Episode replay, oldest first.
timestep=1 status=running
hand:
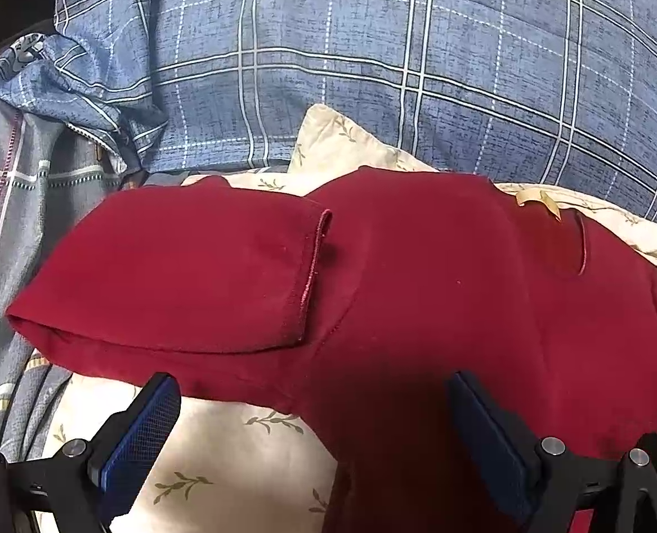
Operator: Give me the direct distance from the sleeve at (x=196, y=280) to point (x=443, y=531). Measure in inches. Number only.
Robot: 5.6
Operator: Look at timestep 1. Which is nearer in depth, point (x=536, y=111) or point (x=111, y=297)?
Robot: point (x=111, y=297)
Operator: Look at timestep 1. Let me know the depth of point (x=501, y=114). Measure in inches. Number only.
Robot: 10.2
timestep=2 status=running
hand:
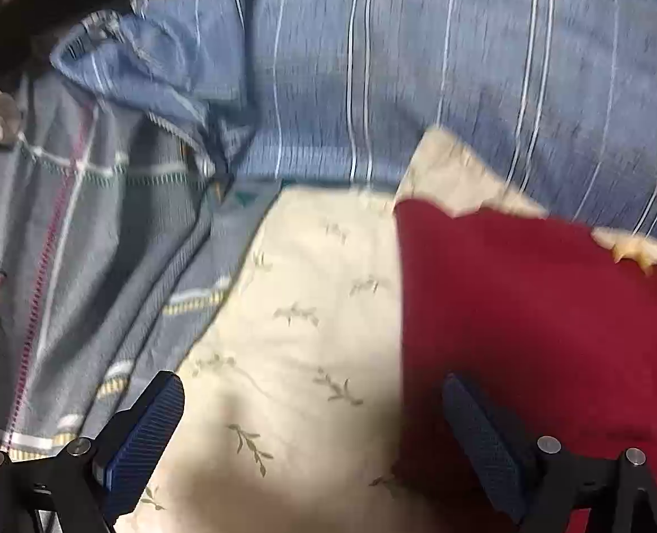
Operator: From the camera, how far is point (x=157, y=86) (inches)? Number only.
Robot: 10.0
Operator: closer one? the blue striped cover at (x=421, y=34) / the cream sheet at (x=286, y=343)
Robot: cream sheet
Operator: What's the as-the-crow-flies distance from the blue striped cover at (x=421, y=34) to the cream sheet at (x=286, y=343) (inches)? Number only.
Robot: 10.0
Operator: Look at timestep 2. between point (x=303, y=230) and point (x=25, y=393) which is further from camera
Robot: point (x=303, y=230)
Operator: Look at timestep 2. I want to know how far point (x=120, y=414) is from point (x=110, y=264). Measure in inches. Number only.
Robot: 5.9
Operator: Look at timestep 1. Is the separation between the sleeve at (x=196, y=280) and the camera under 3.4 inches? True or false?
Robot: false
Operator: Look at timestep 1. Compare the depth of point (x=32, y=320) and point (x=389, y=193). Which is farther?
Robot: point (x=389, y=193)
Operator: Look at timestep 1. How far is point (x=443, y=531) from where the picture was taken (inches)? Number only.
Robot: 3.4
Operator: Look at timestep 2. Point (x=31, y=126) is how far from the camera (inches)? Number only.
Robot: 7.3
